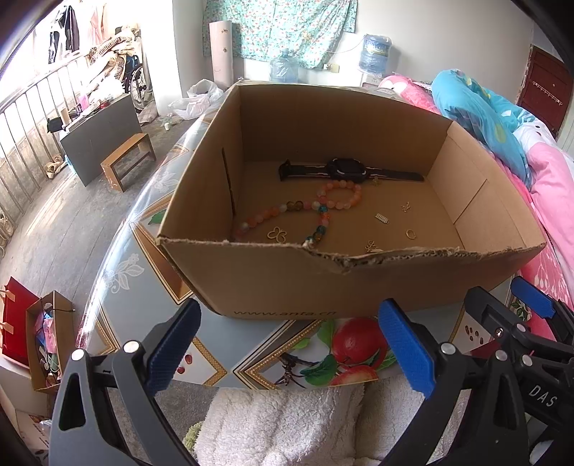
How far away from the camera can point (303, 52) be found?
1473mm

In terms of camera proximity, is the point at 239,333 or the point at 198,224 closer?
the point at 198,224

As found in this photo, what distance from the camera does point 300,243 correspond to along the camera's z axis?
0.714 feet

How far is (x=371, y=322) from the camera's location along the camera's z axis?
17.4cm

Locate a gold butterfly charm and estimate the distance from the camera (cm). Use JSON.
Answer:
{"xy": [277, 235], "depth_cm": 22.1}

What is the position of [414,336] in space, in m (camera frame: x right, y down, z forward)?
(0.052, 0.039, 0.073)

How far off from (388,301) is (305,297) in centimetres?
4.9

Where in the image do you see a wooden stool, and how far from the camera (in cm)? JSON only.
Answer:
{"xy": [127, 159], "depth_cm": 101.9}

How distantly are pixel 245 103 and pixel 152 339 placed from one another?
0.247 m

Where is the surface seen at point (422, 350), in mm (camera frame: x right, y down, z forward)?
(51, 41, 64)

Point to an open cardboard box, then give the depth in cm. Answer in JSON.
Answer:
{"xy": [283, 286], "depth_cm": 11.2}

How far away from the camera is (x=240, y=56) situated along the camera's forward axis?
1506mm

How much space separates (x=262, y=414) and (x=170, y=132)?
1.679m

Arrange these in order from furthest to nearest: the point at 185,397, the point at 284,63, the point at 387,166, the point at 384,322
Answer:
the point at 284,63 > the point at 185,397 > the point at 387,166 > the point at 384,322

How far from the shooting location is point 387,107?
0.698ft

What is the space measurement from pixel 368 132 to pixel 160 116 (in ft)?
6.467

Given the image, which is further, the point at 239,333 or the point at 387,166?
the point at 387,166

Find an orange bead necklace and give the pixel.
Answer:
(305, 208)

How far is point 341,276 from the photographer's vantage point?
10.2 centimetres

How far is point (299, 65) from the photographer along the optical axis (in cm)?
155.7

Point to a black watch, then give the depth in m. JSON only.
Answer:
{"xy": [346, 170], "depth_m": 0.267}

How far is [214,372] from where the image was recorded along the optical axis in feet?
0.481

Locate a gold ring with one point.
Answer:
(411,234)
